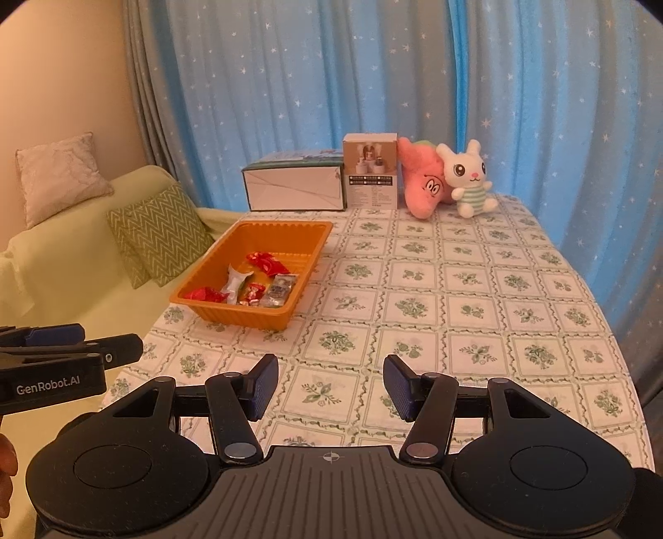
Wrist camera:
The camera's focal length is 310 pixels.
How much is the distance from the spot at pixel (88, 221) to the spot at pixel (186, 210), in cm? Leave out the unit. 48.2
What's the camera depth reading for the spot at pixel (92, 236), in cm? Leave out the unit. 104.8
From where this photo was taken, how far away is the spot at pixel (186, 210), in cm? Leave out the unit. 132.2
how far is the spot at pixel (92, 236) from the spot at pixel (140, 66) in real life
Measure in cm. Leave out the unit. 90.7
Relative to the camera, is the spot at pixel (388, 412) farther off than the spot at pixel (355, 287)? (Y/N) N.
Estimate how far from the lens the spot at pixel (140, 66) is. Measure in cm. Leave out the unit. 105.3
